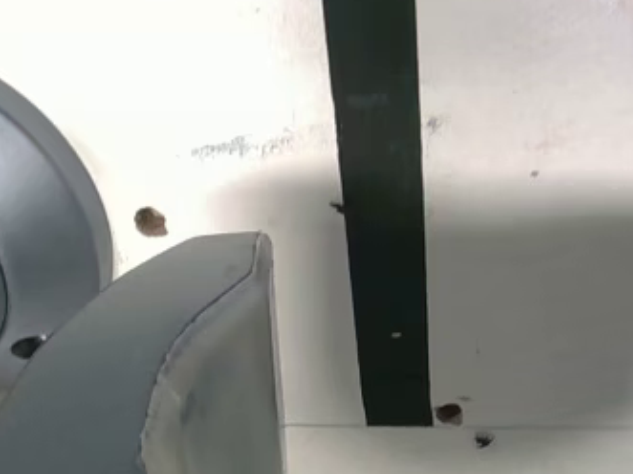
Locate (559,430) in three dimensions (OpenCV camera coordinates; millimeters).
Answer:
(71, 57, 221)

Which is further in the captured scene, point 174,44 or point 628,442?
point 628,442

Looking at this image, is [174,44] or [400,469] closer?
[174,44]

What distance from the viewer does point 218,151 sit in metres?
0.189

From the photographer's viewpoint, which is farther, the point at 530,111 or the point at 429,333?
the point at 429,333

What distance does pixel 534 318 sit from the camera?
203mm

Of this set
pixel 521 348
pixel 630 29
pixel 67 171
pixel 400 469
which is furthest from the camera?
pixel 400 469

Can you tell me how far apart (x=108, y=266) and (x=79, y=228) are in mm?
16

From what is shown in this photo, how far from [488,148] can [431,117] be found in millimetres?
16

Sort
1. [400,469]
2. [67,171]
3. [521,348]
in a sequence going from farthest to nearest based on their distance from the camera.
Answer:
[400,469] > [521,348] > [67,171]

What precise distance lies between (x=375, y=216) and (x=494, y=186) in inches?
1.17

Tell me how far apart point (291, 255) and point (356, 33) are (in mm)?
60

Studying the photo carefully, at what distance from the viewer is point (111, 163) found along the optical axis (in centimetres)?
19.3

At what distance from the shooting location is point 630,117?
175 mm

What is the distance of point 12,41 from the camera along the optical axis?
180 mm

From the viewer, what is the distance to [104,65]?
0.181 m

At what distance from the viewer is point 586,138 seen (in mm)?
179

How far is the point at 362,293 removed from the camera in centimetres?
20.5

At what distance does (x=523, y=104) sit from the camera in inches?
6.94

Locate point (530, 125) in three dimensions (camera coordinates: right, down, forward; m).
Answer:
(0.049, -0.025, 0.178)

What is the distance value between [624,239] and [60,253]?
14.2 cm

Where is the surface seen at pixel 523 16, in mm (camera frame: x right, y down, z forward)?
(44, -47, 167)

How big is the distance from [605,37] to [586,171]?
0.101ft
